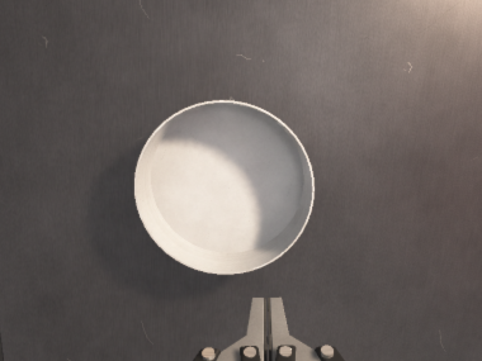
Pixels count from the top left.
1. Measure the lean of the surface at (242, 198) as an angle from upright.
About 90°
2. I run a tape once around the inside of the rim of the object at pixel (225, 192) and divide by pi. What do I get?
About 10 centimetres
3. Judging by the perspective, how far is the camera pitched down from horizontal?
About 78°
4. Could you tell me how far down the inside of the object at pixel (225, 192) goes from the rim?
About 3 centimetres
